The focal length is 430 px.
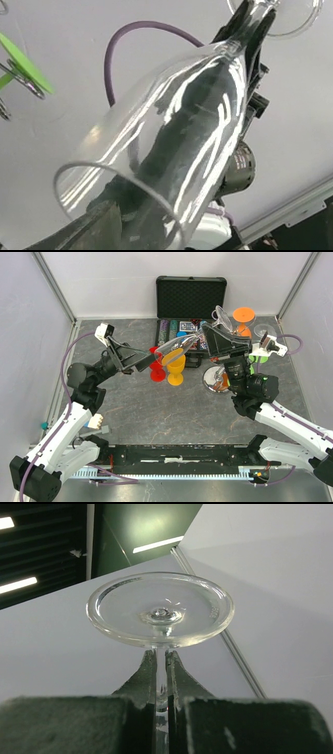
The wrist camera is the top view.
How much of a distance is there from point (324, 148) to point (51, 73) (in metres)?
0.555

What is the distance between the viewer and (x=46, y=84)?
451 millimetres

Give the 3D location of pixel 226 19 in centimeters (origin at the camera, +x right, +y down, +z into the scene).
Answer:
(11.2, -19.2, 79.1)

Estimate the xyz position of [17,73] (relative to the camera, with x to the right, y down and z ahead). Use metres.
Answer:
(-0.136, -0.046, 0.427)

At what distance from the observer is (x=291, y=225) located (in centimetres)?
104.5

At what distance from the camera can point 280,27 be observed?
29.3 centimetres

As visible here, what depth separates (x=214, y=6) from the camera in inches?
30.83

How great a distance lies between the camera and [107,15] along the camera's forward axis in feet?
2.540

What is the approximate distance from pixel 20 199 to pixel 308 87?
59.8 cm

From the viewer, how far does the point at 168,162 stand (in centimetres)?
17.4

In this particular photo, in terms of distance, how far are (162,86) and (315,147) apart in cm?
74.3

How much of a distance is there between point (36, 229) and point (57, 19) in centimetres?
39.9

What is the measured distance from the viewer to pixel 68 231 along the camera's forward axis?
0.117 m

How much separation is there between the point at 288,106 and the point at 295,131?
5.7 centimetres

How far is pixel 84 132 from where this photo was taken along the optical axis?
2.704ft

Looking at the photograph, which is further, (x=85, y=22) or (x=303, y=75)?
(x=303, y=75)

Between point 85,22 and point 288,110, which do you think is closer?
point 85,22

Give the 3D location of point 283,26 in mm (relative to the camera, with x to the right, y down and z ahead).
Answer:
(81, -68, 292)

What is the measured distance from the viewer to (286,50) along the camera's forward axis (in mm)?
811

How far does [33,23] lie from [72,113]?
16.3 centimetres

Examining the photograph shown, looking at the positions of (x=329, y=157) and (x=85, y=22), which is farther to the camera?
(x=329, y=157)
